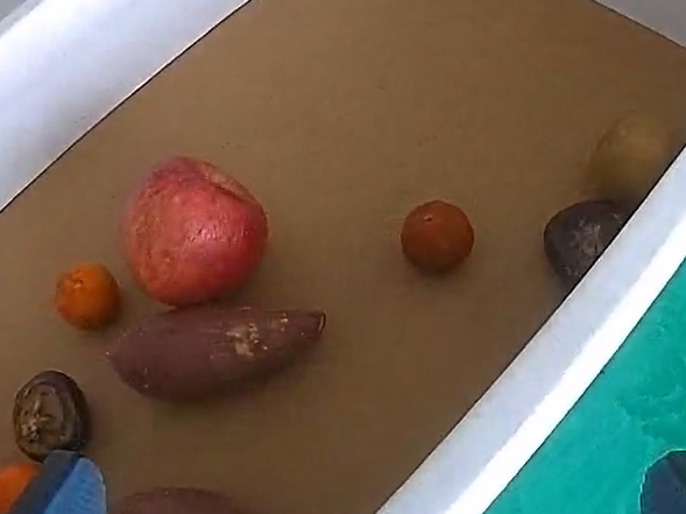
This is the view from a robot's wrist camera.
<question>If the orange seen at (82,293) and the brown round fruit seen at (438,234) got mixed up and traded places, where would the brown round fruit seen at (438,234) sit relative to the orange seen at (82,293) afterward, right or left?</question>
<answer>Left.</answer>
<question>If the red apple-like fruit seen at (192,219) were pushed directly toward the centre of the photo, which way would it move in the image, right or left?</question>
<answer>Right.</answer>
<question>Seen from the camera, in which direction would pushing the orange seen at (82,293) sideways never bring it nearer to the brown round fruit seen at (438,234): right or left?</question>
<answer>Left.</answer>
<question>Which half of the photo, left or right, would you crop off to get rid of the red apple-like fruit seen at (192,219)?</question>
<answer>Left.</answer>
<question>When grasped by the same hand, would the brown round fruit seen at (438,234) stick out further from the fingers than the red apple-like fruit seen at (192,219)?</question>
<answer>No.</answer>
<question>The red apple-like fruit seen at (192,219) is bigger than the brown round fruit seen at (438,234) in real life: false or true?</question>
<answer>True.</answer>
